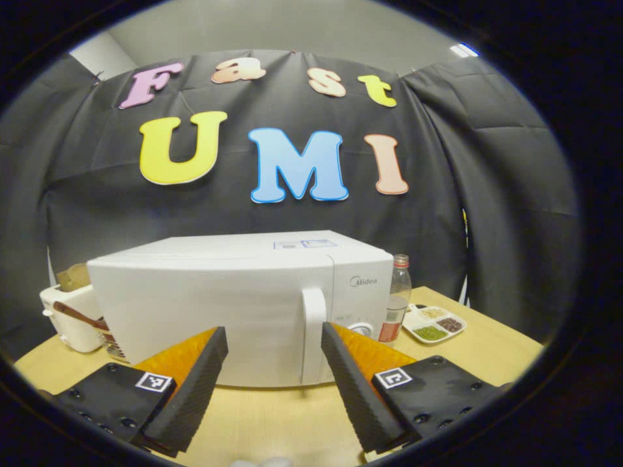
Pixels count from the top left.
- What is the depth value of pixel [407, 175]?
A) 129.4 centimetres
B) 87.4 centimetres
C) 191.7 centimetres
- B) 87.4 centimetres
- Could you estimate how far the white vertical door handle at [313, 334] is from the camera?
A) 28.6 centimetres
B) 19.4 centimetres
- B) 19.4 centimetres
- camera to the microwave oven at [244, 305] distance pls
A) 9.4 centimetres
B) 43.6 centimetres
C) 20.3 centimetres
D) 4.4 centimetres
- C) 20.3 centimetres
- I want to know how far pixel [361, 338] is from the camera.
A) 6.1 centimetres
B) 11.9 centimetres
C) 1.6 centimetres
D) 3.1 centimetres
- B) 11.9 centimetres
